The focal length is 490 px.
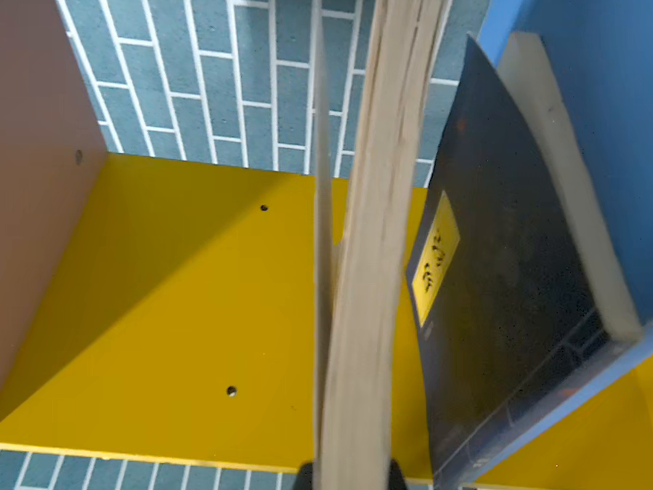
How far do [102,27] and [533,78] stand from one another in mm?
464

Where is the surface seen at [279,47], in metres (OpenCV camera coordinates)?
(-0.047, -0.192, 0.499)

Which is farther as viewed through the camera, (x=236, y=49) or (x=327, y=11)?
(x=236, y=49)

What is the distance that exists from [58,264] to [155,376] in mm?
103

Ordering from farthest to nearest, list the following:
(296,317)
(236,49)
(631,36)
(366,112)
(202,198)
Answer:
1. (236,49)
2. (202,198)
3. (296,317)
4. (631,36)
5. (366,112)

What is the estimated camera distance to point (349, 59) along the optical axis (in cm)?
50.3

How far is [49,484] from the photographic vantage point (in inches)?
26.11

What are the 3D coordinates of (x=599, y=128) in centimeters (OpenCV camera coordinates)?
(8.7, -3.5, 15.1)

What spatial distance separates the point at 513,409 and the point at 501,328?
2.7cm

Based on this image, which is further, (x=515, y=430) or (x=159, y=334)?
(x=159, y=334)

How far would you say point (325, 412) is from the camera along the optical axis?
0.076 meters

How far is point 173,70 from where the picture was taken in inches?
21.03

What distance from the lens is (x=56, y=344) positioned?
1.008 feet

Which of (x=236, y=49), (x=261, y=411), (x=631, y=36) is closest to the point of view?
(x=631, y=36)

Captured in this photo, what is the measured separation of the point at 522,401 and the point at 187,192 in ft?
0.916

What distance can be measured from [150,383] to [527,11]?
274 mm

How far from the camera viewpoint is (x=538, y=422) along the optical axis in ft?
0.605

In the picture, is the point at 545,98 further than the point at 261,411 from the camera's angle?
No

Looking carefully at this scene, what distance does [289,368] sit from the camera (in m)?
0.309

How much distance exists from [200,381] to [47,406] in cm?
8.3

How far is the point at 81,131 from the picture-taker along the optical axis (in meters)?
0.341

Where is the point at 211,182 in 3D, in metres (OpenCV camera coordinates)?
(-0.088, -0.046, 0.382)

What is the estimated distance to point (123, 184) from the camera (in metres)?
0.373
